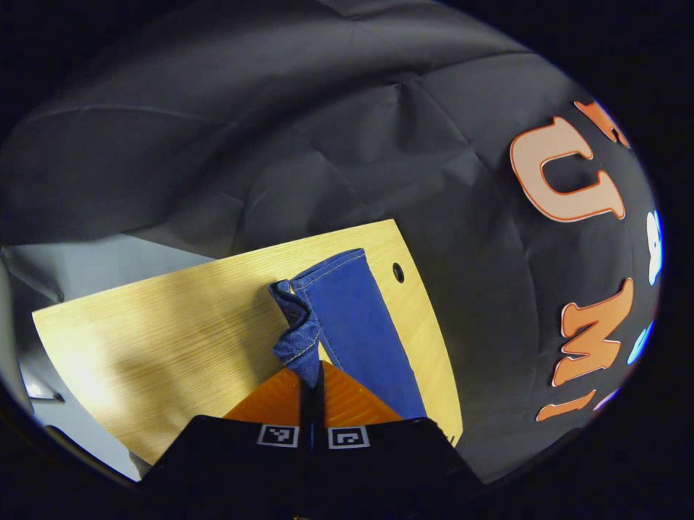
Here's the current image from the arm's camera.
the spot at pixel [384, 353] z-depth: 15.5in
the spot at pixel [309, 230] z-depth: 29.6in
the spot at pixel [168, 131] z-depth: 12.5in
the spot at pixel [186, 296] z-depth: 7.0in
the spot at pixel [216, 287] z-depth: 8.1in
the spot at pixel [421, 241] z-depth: 25.3in
